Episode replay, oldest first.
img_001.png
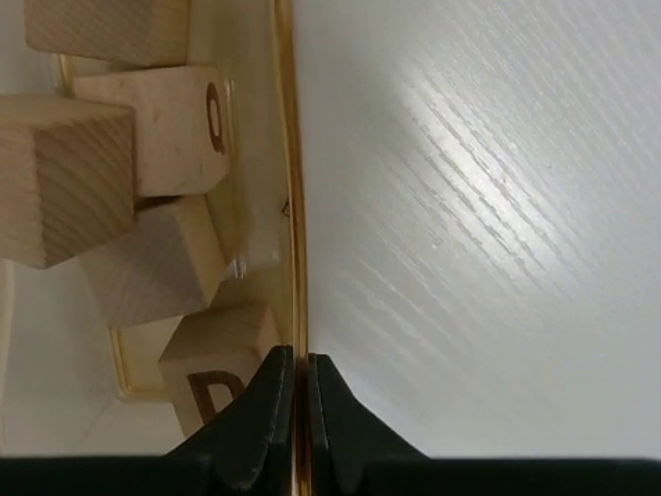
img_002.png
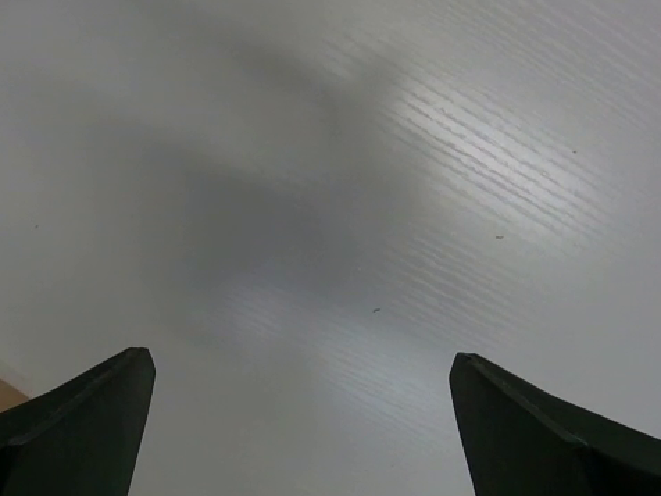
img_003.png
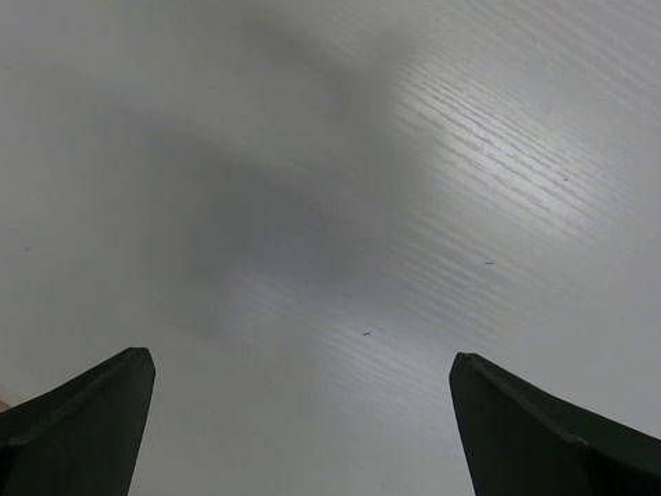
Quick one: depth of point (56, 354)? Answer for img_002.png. 28.8 centimetres or so.
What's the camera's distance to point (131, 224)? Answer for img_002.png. About 26.7 centimetres from the camera.
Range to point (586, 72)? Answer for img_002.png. I'd say 23.7 centimetres.
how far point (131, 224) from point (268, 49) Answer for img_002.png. About 10.6 centimetres apart.
